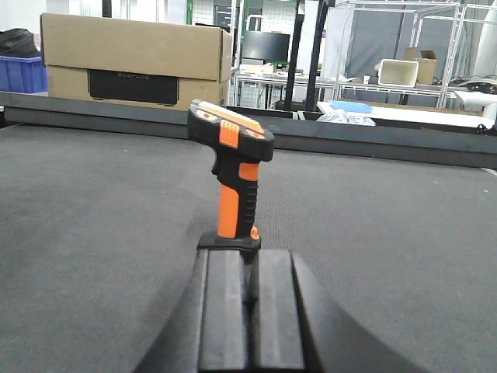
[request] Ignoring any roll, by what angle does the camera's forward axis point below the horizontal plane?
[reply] 20°.
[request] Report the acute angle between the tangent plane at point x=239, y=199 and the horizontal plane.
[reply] 88°.
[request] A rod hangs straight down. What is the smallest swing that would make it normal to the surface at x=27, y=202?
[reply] 0°.
